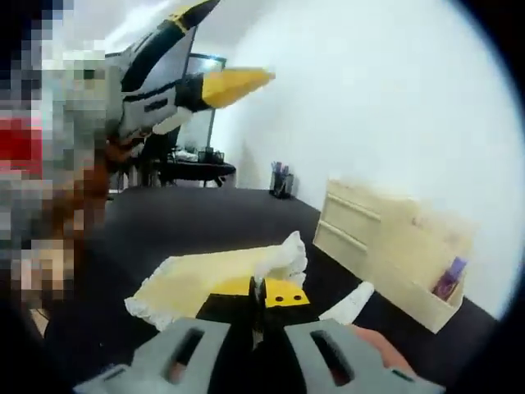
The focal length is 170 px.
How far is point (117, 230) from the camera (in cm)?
26.2
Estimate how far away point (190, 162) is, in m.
1.292
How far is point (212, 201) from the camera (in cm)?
53.5
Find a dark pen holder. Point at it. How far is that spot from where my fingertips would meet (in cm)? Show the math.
Where the fingertips would meet: at (275, 267), depth ≈ 12.8 cm
Dark pen holder: at (281, 184), depth ≈ 71.4 cm
Forward = object depth - fingertip depth = 71.4 - 12.8 = 58.6 cm
Right of the fingertips ≈ 7.5 cm
Down from the fingertips ≈ -10.5 cm
Total distance = √(forward² + right² + down²) = √(58.6² + 7.5² + (-10.5)²) = 60.0 cm
